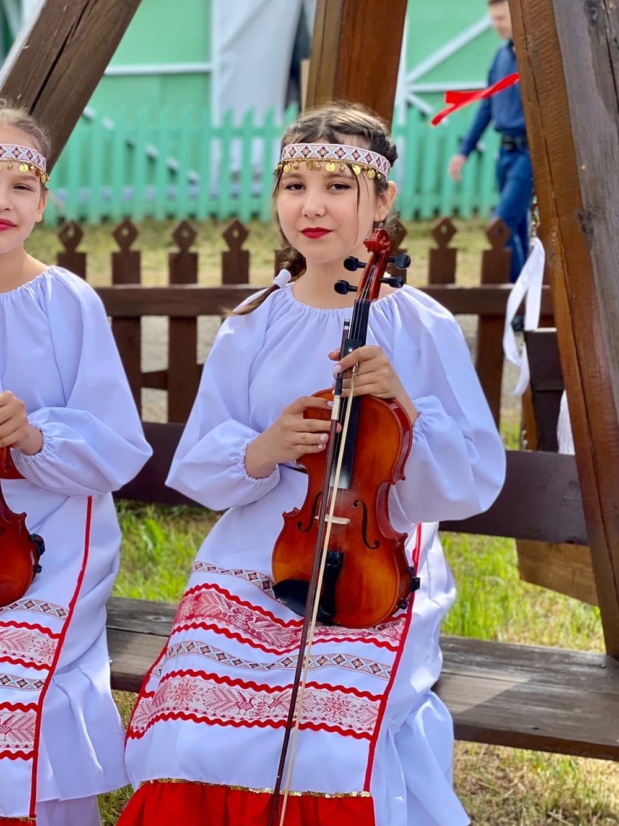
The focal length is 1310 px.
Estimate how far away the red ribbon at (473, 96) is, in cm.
374.5
